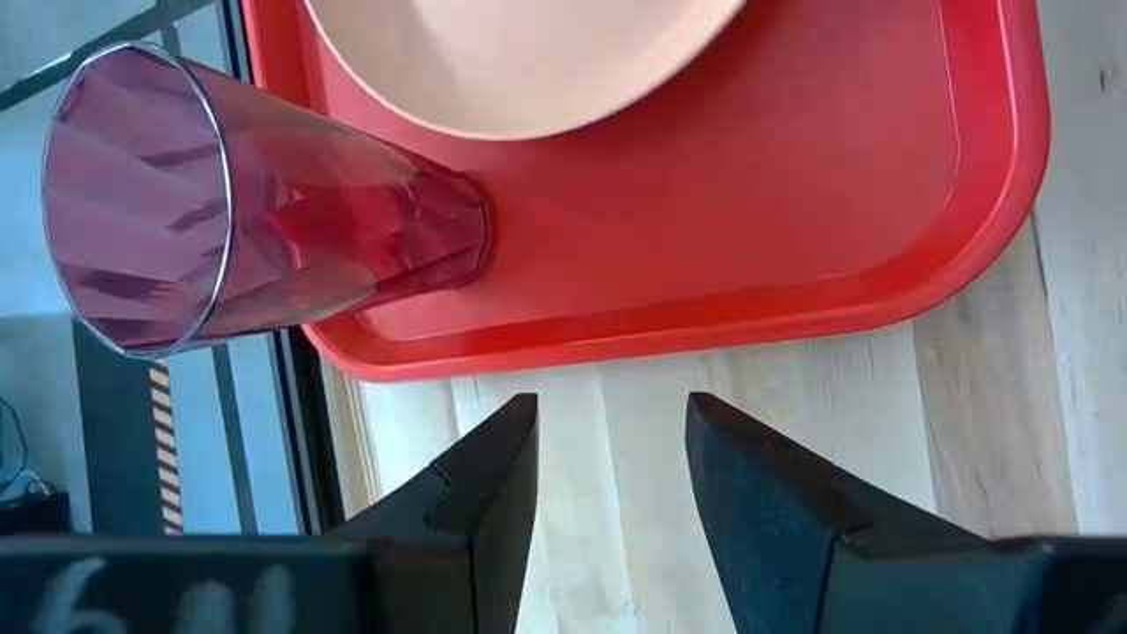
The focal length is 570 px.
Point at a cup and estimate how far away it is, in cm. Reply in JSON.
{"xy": [265, 201], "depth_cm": 15.7}
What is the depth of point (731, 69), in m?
0.243
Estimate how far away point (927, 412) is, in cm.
22.5
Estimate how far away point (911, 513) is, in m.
0.063
